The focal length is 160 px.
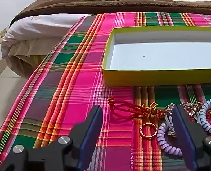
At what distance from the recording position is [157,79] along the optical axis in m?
0.227

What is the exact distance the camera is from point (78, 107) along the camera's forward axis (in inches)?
9.17

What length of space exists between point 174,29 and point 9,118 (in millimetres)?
363

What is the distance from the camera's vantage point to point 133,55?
0.303 meters

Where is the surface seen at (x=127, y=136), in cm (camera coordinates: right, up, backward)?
(2.4, -6.2, -18.8)

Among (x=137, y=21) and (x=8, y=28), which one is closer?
(x=137, y=21)

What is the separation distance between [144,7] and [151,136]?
539mm

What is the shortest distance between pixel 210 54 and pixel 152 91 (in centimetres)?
15.8

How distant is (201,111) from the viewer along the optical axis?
183 mm

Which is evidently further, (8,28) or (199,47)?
(8,28)

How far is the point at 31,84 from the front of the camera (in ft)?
0.922

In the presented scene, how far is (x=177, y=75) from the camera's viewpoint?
0.216 metres

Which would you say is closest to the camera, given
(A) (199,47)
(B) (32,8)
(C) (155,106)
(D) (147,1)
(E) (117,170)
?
(E) (117,170)

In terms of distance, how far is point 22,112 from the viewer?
0.236 metres

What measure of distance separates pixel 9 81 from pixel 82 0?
895 mm

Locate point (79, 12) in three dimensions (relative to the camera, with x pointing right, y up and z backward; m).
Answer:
(-0.121, 0.306, -0.639)

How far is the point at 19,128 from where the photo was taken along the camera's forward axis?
21.3 cm
